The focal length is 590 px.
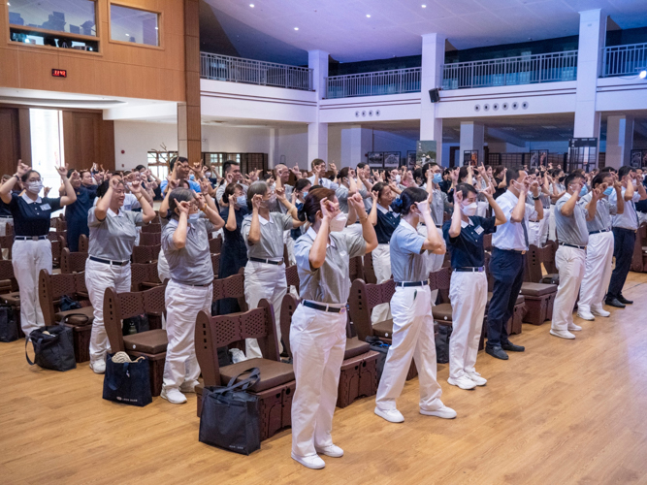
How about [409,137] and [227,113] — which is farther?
[409,137]

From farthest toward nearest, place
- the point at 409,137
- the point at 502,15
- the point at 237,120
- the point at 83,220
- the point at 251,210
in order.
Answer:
1. the point at 409,137
2. the point at 237,120
3. the point at 502,15
4. the point at 83,220
5. the point at 251,210

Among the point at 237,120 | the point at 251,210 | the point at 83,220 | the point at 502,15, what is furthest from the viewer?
the point at 237,120

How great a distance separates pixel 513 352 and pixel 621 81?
1215 cm

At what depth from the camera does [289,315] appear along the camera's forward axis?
430 centimetres

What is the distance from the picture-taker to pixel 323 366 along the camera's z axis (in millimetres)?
3307

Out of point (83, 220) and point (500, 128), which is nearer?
point (83, 220)

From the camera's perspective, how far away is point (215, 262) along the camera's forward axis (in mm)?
6395

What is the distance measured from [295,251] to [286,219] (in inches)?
75.5

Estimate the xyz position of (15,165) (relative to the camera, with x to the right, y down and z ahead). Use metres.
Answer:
(-9.10, -2.27, 17.45)

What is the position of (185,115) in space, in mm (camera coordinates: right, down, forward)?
(-3789, -3482, 16281)

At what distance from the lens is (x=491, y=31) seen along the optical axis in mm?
17922

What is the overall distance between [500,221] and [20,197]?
4557mm

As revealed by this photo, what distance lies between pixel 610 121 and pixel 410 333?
51.5ft

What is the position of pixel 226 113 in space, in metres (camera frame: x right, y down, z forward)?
(-2.91, -3.88, 17.73)

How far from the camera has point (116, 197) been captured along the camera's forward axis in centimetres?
496

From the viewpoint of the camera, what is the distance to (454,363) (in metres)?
4.76

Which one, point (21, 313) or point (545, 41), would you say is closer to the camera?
point (21, 313)

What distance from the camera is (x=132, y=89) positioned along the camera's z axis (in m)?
15.1

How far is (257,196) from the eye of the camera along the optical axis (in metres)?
4.79

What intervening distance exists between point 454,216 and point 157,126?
1788 centimetres

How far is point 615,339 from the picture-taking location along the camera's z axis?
6.17 meters

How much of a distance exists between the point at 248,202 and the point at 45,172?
15148mm
